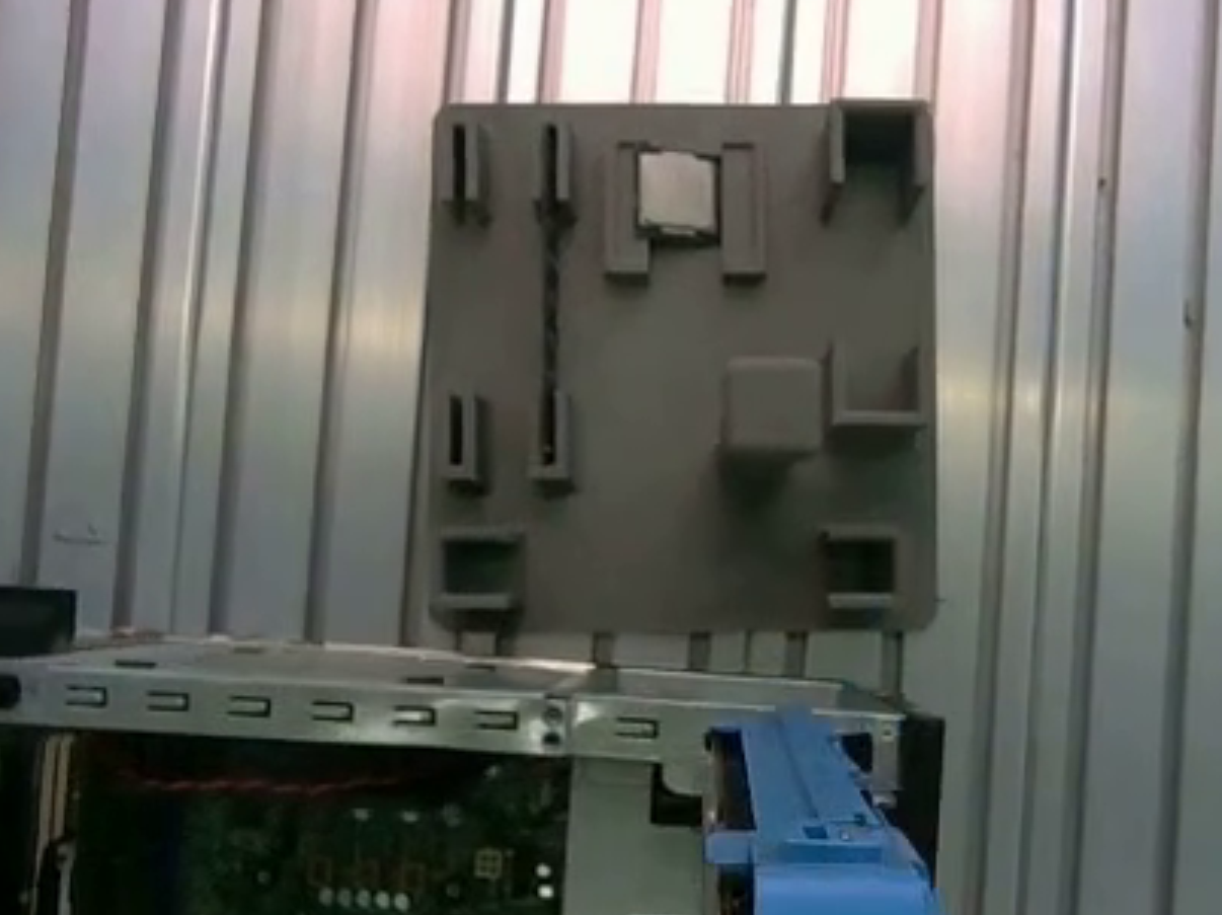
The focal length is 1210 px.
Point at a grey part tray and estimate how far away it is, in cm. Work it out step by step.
Location: (694, 463)
Endpoints: (676, 107), (676, 630)
Size in pixels = 630 - 107 = 523 px
Real size: about 21.6 cm
Depth = focal length * real size / size in pixels = 1210 * 21.6 / 523 = 50.0 cm
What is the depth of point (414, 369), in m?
0.499
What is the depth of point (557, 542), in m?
0.491
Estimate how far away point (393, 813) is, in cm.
47.6
